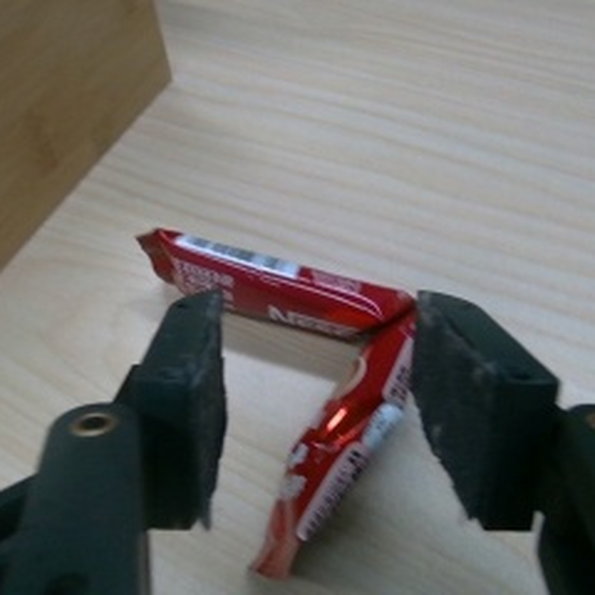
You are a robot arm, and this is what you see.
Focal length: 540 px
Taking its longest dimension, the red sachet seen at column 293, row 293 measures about 2.7 inches.
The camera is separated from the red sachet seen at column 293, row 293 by 5.6 inches.
